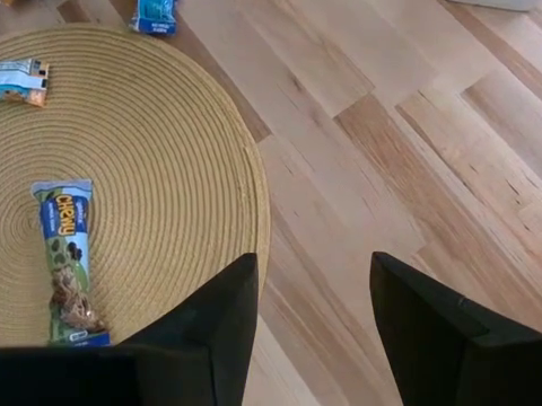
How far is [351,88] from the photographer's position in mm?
293

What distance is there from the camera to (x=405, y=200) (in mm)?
267

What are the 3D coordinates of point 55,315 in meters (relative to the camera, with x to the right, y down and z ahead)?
(-0.149, 0.078, 0.255)

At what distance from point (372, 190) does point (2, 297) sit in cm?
29.4

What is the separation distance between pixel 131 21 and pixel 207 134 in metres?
0.13

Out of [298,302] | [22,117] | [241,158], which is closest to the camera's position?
[298,302]

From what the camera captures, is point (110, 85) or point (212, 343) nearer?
point (212, 343)

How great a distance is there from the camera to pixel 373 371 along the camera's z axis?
0.24m

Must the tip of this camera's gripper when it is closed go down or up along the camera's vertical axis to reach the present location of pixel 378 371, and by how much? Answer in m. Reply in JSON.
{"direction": "down", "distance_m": 0.095}

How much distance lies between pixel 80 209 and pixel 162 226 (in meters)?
0.06

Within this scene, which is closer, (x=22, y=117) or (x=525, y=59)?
(x=525, y=59)

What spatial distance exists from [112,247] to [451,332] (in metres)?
0.27

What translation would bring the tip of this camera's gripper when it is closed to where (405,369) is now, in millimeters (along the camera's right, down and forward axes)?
(17, 19, -29)

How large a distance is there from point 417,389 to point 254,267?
4.6 centimetres

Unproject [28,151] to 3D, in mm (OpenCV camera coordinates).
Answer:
(-204, -43, 310)

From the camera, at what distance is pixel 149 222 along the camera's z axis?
285mm

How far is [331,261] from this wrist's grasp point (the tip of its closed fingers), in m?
0.16

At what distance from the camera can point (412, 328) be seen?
0.247 feet

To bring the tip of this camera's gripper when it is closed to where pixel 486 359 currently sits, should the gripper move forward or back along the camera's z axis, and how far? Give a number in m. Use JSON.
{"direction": "back", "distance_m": 0.056}

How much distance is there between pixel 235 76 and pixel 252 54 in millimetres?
24

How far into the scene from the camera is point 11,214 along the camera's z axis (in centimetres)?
29.9

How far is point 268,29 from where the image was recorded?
0.31 m

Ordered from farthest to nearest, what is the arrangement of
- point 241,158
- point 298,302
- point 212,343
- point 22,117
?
point 22,117
point 241,158
point 298,302
point 212,343

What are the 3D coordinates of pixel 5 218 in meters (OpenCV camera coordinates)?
(-0.215, 0.012, 0.299)

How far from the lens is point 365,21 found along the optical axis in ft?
1.00

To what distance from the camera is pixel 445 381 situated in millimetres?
64

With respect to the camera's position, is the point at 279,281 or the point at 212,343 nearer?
the point at 212,343
